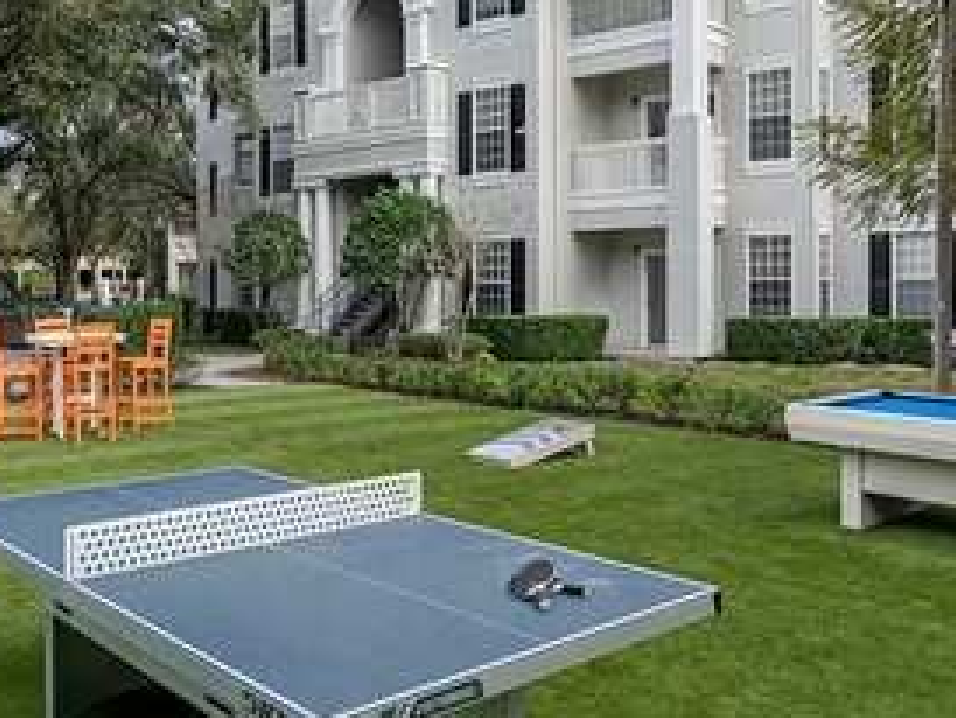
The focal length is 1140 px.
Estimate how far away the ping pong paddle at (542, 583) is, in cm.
372.5
